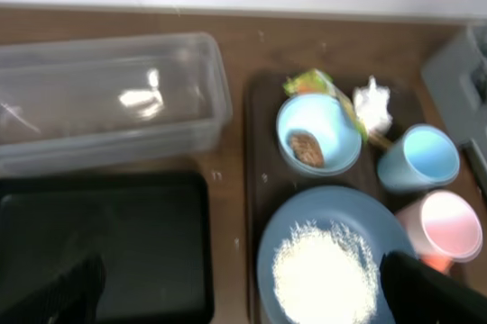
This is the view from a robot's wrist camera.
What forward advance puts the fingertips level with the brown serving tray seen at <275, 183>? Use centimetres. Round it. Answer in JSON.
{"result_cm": 29}
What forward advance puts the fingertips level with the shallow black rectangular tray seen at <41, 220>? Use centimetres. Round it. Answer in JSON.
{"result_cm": 22}
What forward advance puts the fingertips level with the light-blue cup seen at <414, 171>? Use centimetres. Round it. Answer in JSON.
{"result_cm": 25}
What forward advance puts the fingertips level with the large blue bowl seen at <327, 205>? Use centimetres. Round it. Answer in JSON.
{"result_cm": 27}
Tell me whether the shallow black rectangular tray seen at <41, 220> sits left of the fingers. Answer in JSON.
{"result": true}
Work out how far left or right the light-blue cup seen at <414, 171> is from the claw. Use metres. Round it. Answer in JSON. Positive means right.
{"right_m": 0.21}
